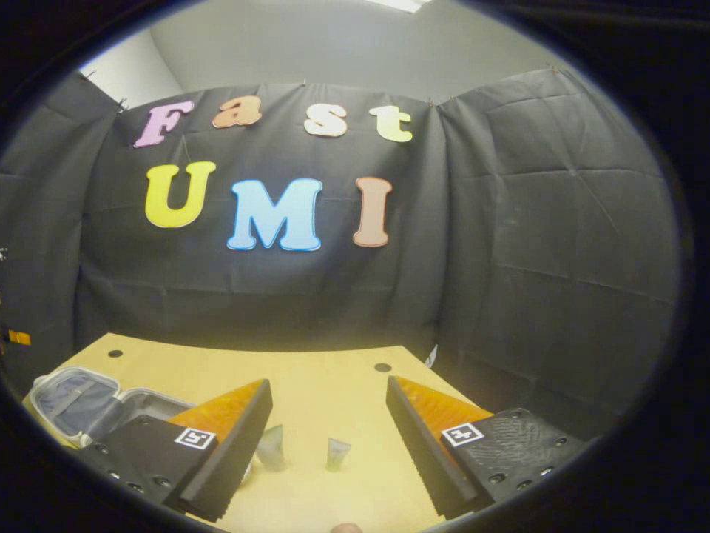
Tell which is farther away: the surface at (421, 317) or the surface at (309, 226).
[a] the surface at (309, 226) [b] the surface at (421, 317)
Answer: [b]
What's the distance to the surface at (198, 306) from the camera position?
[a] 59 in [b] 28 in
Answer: [b]
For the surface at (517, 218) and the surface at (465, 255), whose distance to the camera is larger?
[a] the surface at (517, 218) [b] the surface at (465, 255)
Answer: [b]
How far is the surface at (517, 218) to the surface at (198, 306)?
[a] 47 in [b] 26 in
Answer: [a]
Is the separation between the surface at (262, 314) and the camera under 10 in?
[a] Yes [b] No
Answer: [b]
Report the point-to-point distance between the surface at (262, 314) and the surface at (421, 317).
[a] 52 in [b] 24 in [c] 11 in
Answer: [b]
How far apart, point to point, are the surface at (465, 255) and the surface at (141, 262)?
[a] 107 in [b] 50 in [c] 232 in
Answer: [b]
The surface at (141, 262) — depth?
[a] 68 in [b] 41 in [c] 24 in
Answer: [c]
